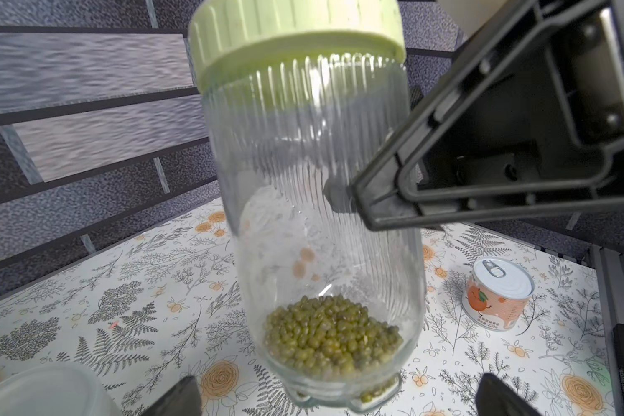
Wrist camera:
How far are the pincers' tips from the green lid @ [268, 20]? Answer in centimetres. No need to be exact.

11 cm in a straight line.

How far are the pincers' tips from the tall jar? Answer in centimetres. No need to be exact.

10 cm in a straight line.

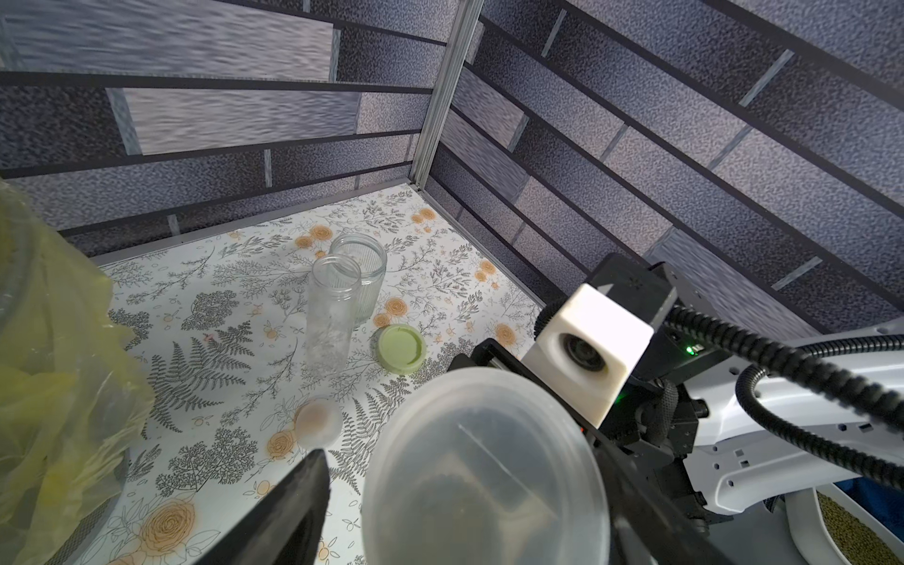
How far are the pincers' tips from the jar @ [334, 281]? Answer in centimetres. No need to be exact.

29 cm in a straight line.

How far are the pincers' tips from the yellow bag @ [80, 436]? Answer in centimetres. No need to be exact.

21 cm in a straight line.

